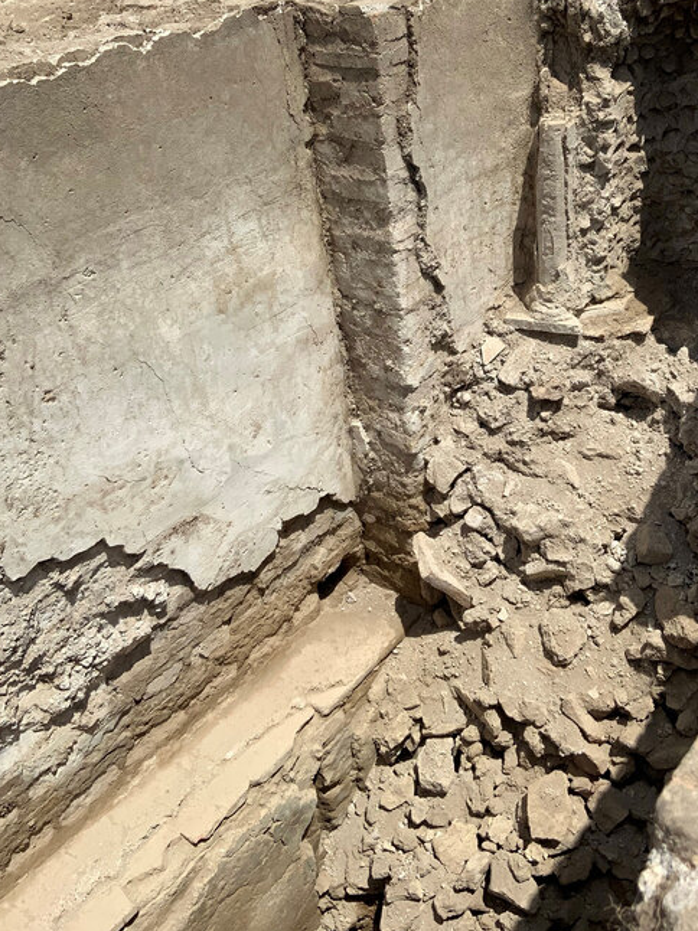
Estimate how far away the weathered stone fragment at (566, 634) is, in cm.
429.3
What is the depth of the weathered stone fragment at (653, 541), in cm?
423.8
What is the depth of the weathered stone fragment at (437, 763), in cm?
433.6
